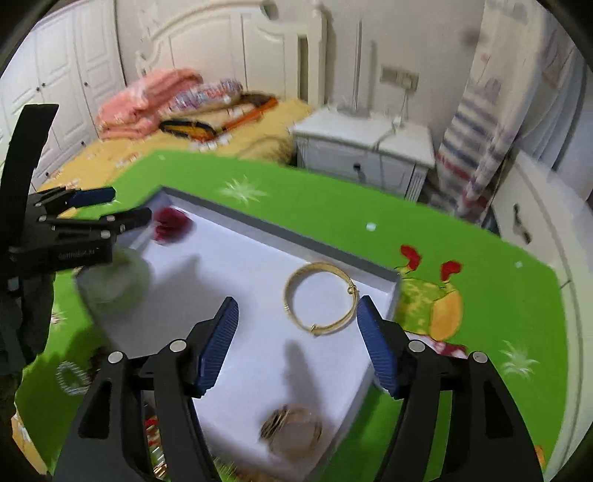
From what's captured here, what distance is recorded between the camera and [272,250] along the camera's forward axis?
215 mm

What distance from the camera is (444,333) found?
157 millimetres

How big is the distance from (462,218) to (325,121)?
61.2cm

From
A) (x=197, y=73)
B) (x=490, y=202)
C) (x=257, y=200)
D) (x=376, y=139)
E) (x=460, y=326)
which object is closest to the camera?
(x=460, y=326)

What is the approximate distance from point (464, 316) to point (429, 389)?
163 mm

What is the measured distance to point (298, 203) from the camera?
26.1 cm

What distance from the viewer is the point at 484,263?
20.0cm

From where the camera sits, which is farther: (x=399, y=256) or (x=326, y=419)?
(x=399, y=256)

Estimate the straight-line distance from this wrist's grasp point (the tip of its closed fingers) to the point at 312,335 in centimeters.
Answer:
4.8

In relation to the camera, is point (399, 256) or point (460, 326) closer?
point (460, 326)

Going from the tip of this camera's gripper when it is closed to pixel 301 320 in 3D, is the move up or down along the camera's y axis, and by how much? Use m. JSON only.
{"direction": "down", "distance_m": 0.023}

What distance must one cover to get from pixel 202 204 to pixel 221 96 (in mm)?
815

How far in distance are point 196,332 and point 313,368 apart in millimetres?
100

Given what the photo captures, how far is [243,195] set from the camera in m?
0.274

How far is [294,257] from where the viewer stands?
0.685 ft

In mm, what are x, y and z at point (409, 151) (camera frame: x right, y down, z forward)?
(376, -314, 659)

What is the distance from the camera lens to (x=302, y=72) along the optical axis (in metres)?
0.890

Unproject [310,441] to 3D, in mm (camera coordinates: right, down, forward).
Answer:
(8, 127, 107)

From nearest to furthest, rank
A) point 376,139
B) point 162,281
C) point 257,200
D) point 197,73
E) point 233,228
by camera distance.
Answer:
point 162,281 < point 233,228 < point 257,200 < point 376,139 < point 197,73

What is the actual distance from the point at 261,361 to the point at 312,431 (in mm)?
65

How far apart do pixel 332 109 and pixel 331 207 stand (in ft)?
2.883

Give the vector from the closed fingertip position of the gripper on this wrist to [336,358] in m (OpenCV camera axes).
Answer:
(0.027, 0.047, 0.023)

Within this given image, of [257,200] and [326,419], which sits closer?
[326,419]

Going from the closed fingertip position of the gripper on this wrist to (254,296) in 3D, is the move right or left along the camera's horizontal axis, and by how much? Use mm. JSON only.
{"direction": "left", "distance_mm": 38}

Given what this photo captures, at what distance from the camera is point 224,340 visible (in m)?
0.088

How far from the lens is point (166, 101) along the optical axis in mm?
927

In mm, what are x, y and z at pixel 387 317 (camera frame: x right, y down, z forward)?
(65, 52, 151)
